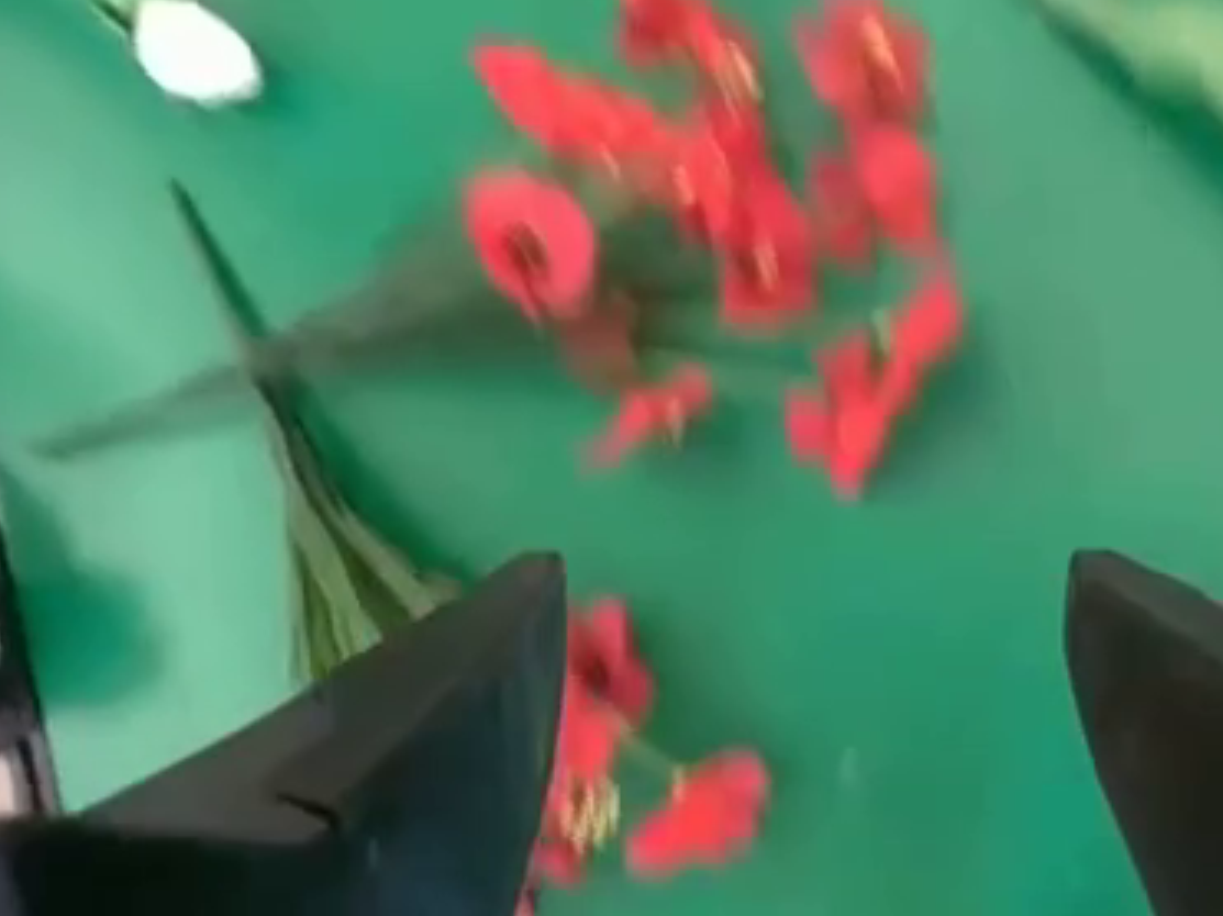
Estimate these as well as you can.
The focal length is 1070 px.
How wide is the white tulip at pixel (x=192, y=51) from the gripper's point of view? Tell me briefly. Width-wise, the white tulip at pixel (x=192, y=51) comes in at 1.3 in.
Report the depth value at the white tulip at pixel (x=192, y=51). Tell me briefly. Measured from the camera, the white tulip at pixel (x=192, y=51) is 14.3 in away.
